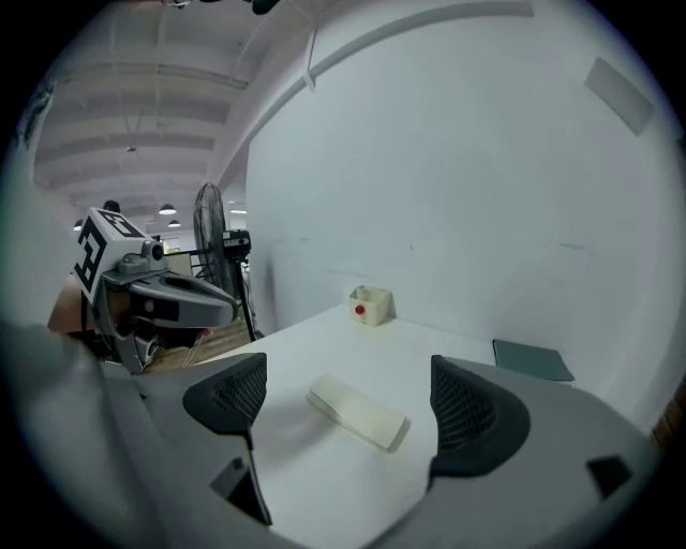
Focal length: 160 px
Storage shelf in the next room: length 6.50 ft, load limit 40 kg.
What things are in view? In view are gripper jaws, a white table, a pale flat block, a small cream container with a red dot, a dark flat rectangular item, a standing fan and another gripper with a marker cube.
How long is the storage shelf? The storage shelf is 6.50 ft long.
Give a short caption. Gripper over a white table
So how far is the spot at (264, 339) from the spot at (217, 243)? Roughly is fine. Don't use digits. Eight hundred twenty-six millimetres.
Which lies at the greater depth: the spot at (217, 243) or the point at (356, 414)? The spot at (217, 243).
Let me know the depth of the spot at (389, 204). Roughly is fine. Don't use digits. Five hundred thirty-nine millimetres.
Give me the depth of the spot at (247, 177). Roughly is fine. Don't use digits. One thousand four hundred seventeen millimetres.
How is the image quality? It is a slightly soft fisheye view with dark corners and fairly even indoor light.
